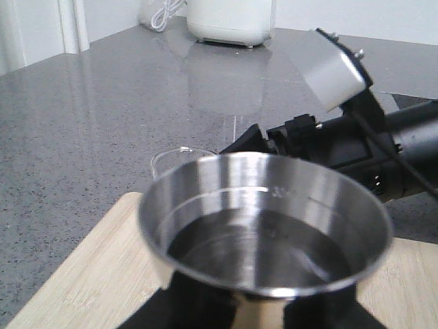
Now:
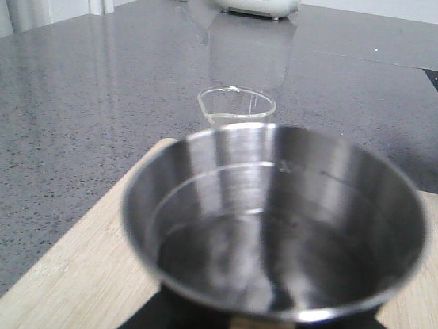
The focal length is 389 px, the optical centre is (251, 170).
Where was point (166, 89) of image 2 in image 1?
[137, 132]
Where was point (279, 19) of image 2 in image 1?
[253, 47]
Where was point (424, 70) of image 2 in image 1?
[393, 95]
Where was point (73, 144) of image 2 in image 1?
[39, 202]
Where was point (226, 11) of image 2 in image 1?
[201, 41]
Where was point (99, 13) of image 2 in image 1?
[74, 51]
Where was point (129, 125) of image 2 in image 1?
[97, 176]
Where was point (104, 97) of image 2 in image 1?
[74, 146]
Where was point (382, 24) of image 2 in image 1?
[355, 46]
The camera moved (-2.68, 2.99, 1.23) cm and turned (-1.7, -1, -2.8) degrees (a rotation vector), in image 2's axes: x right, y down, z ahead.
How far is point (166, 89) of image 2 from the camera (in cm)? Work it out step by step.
Same point in image 1: (137, 132)
Lens distortion: small
Corrected for the turn = (137, 132) rotated by (1.7, 1, 2.8) degrees = (146, 115)
Parallax in y = 115 - 89 = 26 px
Pixels from centre = 115 - 170 = -55 px
Depth = (focal length · move down - pixels from centre · move ahead) / parallax = (389 · 2.99 - (-55) · 1.23) / 26 = (1163.11 - (-67.65)) / 26 = 1230.76 / 26 = 47.3 cm
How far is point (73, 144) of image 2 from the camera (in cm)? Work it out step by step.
Same point in image 1: (39, 202)
Lens distortion: small
Corrected for the turn = (39, 202) rotated by (1.7, 1, 2.8) degrees = (47, 180)
Parallax in y = 180 - 144 = 36 px
Pixels from centre = 180 - 170 = 10 px
Depth = (focal length · move down - pixels from centre · move ahead) / parallax = (389 · 2.99 - 10 · 1.23) / 36 = (1163.11 - 12.3) / 36 = 1150.81 / 36 = 32.0 cm
